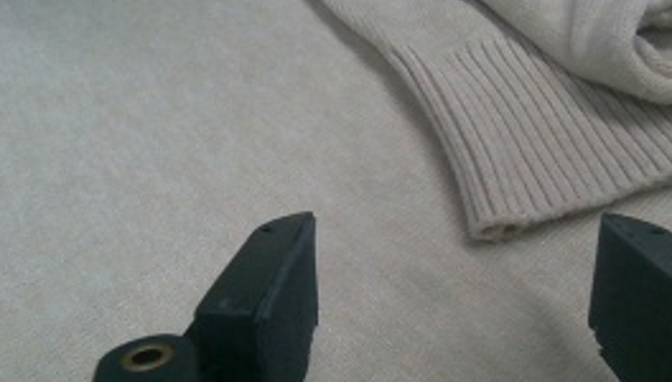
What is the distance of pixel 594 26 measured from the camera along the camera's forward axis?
5.42 inches

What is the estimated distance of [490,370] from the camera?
110 millimetres

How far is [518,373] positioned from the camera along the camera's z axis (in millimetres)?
109

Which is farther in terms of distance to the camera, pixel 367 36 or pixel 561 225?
pixel 367 36

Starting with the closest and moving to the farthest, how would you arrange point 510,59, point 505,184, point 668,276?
point 668,276 < point 505,184 < point 510,59

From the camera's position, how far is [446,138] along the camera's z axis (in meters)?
0.143

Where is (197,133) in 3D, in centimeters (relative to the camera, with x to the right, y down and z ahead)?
(-3.8, -1.6, 16.2)

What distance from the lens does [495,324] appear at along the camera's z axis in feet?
0.379

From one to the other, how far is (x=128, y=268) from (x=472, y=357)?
0.084 metres

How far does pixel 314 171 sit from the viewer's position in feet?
0.485

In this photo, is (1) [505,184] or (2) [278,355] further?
(1) [505,184]

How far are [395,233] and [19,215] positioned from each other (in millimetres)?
99

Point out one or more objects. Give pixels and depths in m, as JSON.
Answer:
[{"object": "ribbed cuff", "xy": [579, 141], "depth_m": 0.137}]

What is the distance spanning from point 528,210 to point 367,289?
0.137ft

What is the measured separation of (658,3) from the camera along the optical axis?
5.20 inches

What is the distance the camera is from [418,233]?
13.2 centimetres

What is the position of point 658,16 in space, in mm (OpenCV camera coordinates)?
(82, -44, 134)

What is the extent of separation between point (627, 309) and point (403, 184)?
7.0 cm
